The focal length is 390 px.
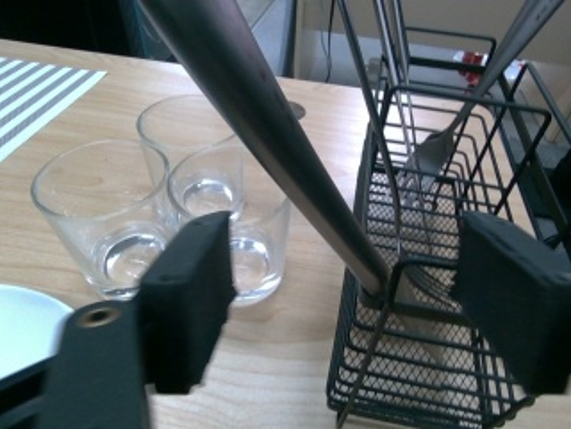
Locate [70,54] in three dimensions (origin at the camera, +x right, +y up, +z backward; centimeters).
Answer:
(-28.9, 21.6, -54.1)

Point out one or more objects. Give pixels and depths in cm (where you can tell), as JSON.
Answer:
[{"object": "long steel handle", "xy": [275, 134]}, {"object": "fork", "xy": [438, 149], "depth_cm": 28.0}, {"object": "basket", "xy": [436, 376]}]

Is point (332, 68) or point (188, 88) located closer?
point (188, 88)

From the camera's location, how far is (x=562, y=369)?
66mm

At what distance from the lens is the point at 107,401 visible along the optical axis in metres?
0.049

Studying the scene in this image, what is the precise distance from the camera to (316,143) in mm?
406

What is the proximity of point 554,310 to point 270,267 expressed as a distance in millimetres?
194

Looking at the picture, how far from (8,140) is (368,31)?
4.660 feet

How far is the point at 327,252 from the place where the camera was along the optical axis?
300 mm

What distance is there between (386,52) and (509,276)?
210mm

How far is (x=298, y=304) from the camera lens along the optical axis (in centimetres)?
26.7

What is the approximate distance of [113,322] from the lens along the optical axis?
0.064m

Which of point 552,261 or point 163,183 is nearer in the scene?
point 552,261

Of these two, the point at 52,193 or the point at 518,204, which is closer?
the point at 52,193

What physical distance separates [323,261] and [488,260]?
21.6 centimetres

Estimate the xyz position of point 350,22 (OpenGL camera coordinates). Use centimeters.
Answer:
(2.8, 8.1, -16.0)

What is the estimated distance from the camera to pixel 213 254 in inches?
3.25

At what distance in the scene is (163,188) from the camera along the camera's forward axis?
0.221m
